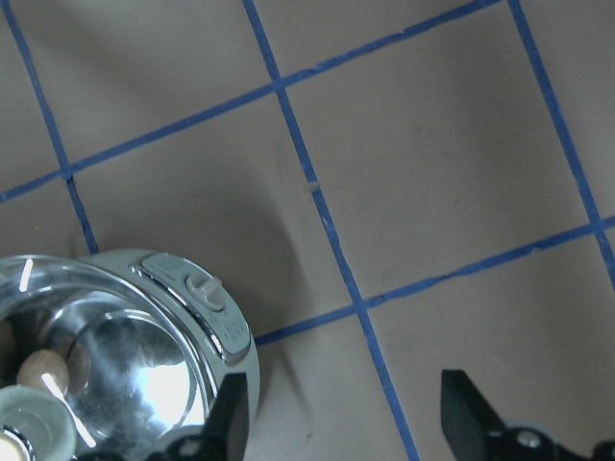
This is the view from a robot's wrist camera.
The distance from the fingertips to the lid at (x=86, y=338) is 35.1 cm.
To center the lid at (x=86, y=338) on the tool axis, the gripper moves 22.5 cm left and 7.5 cm down.
